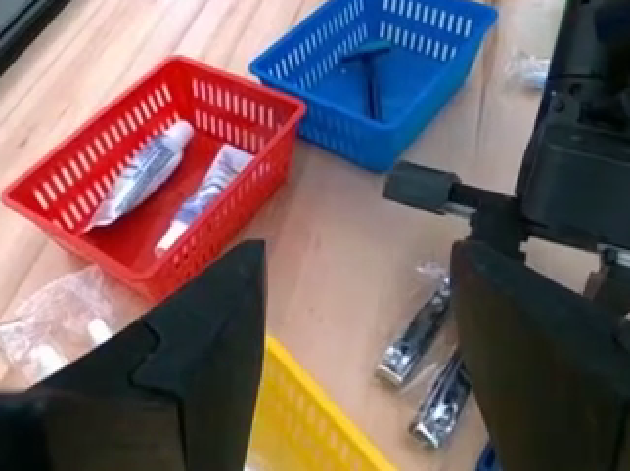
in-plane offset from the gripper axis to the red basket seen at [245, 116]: left: 5.0 centimetres / down: 5.7 centimetres
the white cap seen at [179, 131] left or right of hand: left
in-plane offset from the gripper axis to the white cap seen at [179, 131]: left: 9.6 centimetres / down: 7.0 centimetres
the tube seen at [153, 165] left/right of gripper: left
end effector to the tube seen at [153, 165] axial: 28.1 centimetres
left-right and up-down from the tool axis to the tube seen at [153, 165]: left: 10.7 centimetres / down: 8.3 centimetres
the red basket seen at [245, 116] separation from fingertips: 31.4 centimetres
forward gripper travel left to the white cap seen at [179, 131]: 31.2 centimetres
